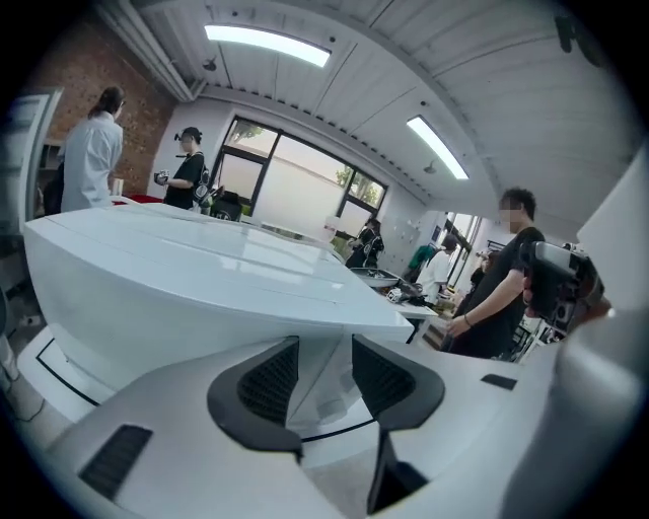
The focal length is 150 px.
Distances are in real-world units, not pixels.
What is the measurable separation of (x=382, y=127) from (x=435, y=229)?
348.6cm

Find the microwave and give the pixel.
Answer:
(203,274)

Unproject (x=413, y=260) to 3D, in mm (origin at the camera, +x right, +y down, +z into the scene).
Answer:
(2496, -14, 3948)

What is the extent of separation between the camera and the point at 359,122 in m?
1.972

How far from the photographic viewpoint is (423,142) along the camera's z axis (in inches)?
70.26

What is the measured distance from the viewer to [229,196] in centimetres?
218.9

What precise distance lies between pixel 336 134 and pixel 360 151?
1.929ft

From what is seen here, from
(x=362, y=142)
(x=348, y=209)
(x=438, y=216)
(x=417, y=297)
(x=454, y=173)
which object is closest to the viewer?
(x=417, y=297)

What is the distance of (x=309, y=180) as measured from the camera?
9.726ft

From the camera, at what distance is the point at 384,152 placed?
258.3cm

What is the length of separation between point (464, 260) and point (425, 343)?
5521mm

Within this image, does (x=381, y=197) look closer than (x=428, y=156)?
No

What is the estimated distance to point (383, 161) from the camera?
282.8 centimetres

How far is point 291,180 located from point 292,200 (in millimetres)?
396

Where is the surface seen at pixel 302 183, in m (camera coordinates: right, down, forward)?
(-0.448, -1.585, 2.949)

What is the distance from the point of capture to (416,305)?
4.341 feet

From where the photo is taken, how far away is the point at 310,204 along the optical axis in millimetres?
3139
